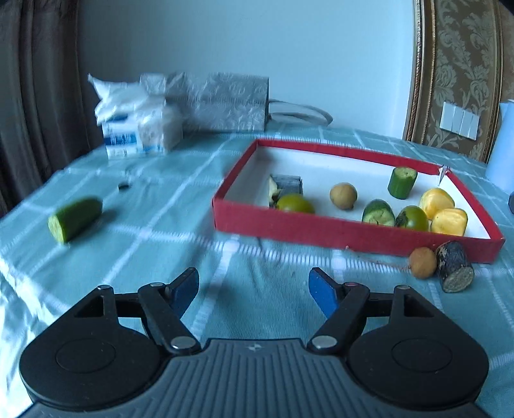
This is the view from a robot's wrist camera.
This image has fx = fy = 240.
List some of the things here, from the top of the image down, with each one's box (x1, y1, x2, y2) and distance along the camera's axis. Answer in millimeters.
silver patterned box: [140, 72, 269, 132], 451 mm
red and white tray: [213, 140, 505, 263], 191 mm
green cucumber piece: [388, 167, 418, 200], 255 mm
small black object: [269, 174, 303, 208], 220 mm
brown round fruit: [330, 183, 358, 210], 231 mm
yellow fruit piece: [419, 188, 455, 220], 222 mm
green round fruit: [276, 194, 315, 214], 199 mm
green cucumber piece: [48, 197, 102, 243], 190 mm
green cucumber piece: [362, 199, 395, 226], 199 mm
green round fruit: [395, 205, 429, 232], 192 mm
yellow fruit piece: [431, 208, 468, 236], 175 mm
small black object: [436, 241, 474, 293], 137 mm
brown round fruit: [409, 247, 437, 279], 158 mm
small black object: [20, 268, 489, 418], 49 mm

